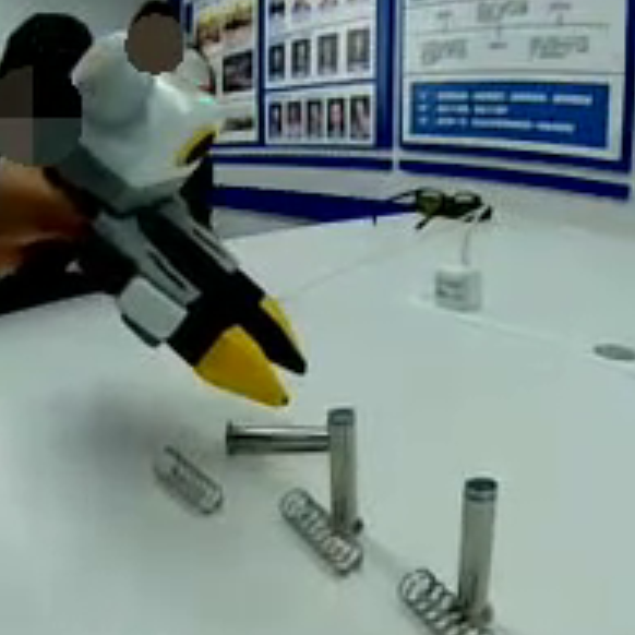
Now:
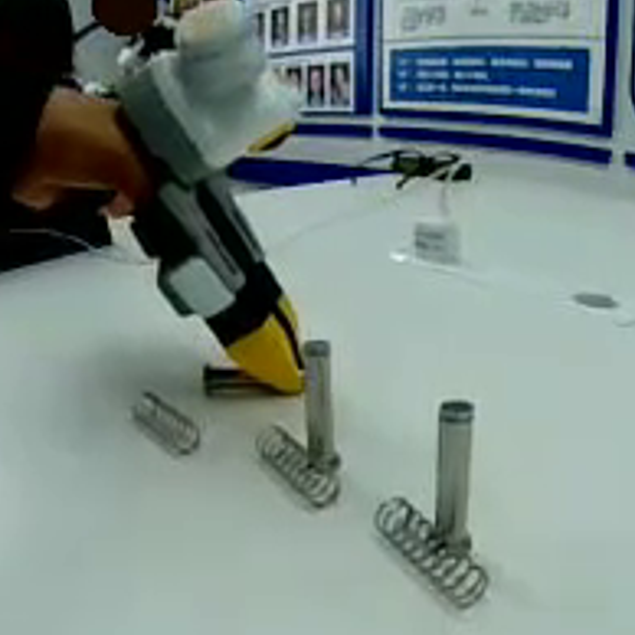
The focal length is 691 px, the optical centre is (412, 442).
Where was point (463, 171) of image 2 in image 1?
[484, 214]
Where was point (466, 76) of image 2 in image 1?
[486, 111]
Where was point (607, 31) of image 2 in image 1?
[626, 66]
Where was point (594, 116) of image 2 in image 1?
[613, 151]
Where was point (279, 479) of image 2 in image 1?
[303, 543]
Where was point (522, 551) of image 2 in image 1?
[543, 619]
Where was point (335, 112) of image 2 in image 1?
[355, 146]
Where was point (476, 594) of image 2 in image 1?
out of view
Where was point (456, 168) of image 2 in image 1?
[477, 211]
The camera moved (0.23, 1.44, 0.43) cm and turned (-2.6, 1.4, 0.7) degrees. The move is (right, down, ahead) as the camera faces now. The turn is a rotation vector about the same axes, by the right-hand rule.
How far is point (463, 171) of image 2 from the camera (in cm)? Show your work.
In image 1: (484, 214)
Lens distortion: too large to triangulate
Estimated depth ≈ 115.7 cm
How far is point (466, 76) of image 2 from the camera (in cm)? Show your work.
In image 1: (486, 111)
Lens distortion: too large to triangulate
Estimated depth ≈ 248.3 cm
